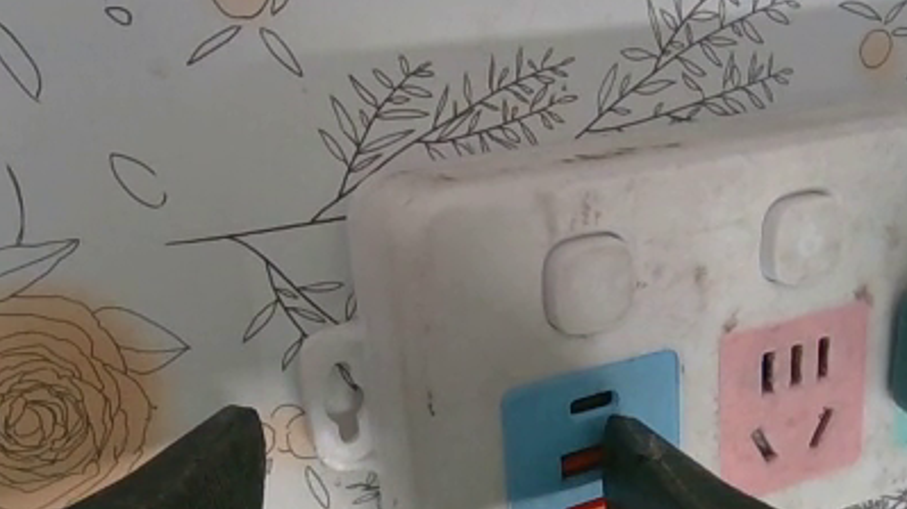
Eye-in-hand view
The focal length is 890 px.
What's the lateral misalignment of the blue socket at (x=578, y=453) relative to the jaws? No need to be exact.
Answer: Roughly 1 in right for the blue socket at (x=578, y=453).
